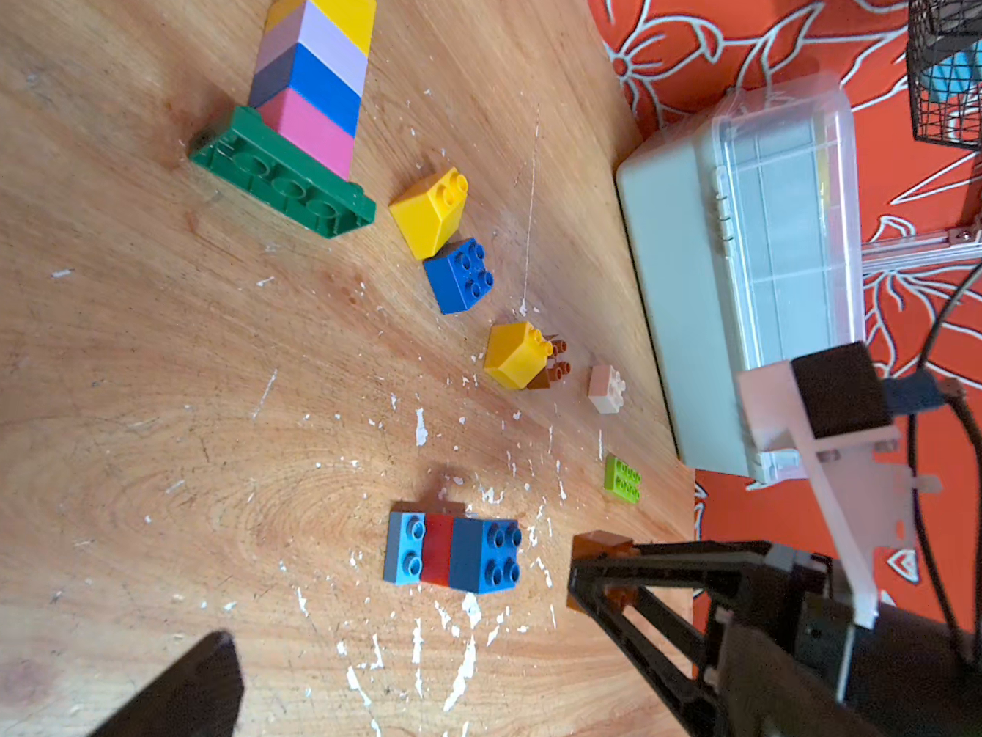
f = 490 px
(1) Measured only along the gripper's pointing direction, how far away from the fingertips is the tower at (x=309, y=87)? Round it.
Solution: About 0.16m.
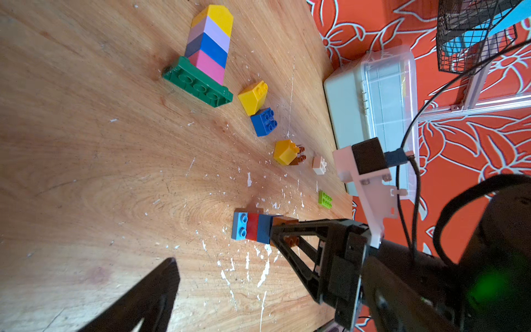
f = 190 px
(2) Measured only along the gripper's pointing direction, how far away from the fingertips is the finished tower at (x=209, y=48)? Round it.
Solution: About 0.16m.
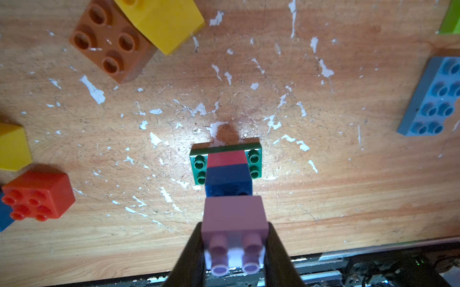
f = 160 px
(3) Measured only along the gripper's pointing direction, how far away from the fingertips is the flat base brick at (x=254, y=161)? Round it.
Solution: About 0.06m.
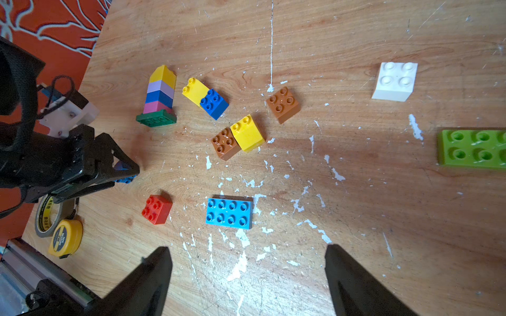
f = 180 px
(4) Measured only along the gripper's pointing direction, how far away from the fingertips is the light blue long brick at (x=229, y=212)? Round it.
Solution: About 0.11m.
